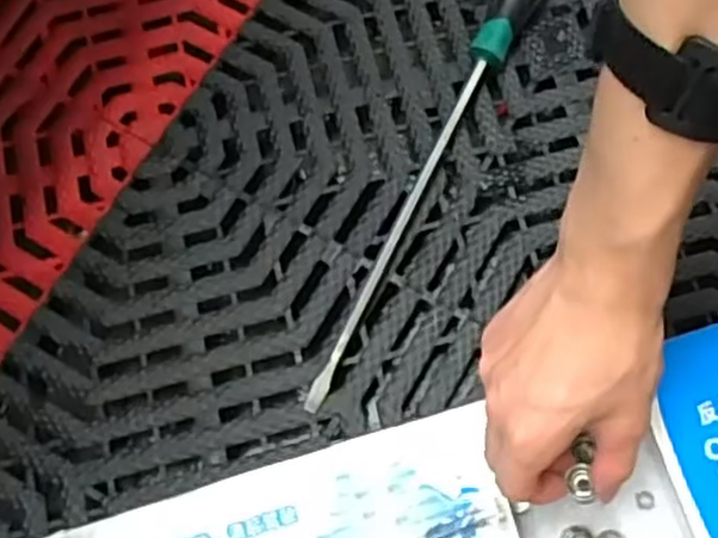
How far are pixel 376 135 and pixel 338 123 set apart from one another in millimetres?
28

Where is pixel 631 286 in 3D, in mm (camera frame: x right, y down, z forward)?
(114, 8, 333)

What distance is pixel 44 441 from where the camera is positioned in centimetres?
49.9

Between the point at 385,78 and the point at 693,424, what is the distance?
0.978 feet

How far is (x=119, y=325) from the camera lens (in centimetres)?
51.7

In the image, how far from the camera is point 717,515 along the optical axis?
1.422 ft

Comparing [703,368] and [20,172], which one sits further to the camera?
[20,172]

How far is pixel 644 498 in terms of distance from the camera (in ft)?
1.503

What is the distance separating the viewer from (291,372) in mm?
500

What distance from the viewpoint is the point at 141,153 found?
0.545 metres

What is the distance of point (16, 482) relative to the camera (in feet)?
1.618

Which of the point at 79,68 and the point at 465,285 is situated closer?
the point at 465,285

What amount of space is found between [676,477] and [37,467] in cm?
36.7

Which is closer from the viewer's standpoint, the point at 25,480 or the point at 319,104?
the point at 25,480

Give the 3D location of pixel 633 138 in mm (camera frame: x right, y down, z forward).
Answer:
(103, -49, 296)

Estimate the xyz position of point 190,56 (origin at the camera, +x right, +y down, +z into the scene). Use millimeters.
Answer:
(-117, -147, 565)

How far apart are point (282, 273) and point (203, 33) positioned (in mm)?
186

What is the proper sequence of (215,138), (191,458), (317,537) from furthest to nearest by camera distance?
(215,138)
(191,458)
(317,537)

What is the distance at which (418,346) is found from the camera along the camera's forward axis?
499 mm

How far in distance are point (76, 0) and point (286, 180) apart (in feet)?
0.677

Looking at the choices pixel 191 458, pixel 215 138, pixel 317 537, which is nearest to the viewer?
pixel 317 537

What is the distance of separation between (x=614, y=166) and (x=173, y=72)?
35.2 centimetres

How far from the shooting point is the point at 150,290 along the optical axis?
520 millimetres
